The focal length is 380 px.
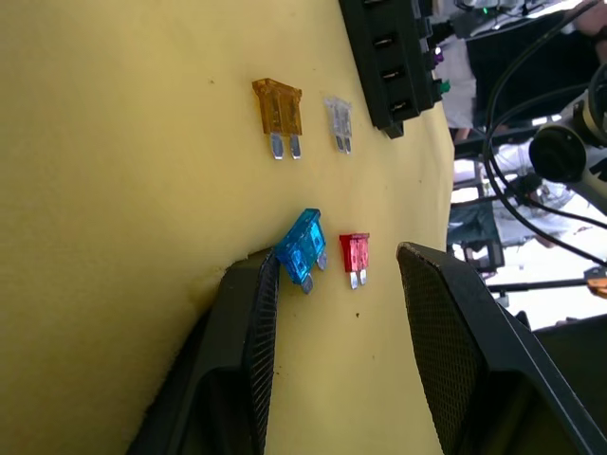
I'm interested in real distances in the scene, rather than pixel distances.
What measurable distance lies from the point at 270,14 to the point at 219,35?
0.035 meters

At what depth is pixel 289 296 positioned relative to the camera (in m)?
0.103

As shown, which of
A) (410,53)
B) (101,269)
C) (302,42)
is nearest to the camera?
(101,269)

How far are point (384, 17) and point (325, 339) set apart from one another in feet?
0.516

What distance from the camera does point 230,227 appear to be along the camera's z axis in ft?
0.288

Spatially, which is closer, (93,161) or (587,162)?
(93,161)

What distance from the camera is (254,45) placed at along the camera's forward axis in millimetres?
109

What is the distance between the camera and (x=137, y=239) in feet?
0.216

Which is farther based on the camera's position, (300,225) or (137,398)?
(300,225)

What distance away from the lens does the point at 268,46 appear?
0.116 metres

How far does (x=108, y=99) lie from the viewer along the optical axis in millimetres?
65

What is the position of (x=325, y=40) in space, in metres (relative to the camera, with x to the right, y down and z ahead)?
(0.009, -0.080, 0.161)

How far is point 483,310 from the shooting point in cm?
6.4

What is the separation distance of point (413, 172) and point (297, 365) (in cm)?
21.4

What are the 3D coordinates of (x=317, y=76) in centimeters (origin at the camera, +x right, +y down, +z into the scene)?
(0.5, -5.8, 14.6)

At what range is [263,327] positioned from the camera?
7.1cm

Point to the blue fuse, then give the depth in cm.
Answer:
(301,248), 10.1 cm
